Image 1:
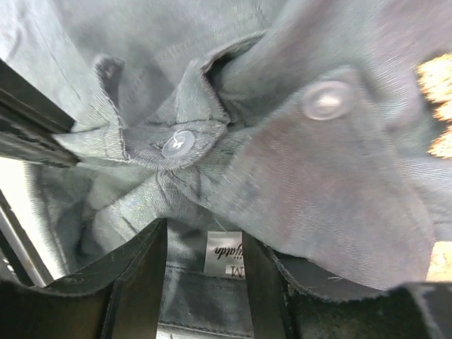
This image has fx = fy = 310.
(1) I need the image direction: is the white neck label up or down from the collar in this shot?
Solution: down
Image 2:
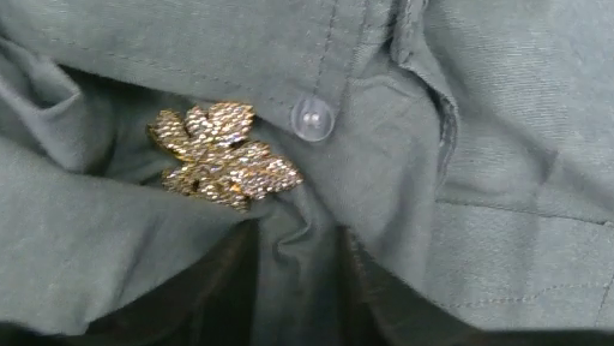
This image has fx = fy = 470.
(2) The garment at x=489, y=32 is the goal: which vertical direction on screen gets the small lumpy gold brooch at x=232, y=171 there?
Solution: up
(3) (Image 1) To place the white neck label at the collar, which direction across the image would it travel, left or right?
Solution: right
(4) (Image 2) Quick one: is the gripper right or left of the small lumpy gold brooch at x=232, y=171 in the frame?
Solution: right
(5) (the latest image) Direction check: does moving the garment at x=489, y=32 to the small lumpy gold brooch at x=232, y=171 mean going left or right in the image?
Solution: left
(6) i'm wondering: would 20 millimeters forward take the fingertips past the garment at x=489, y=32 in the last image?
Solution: no
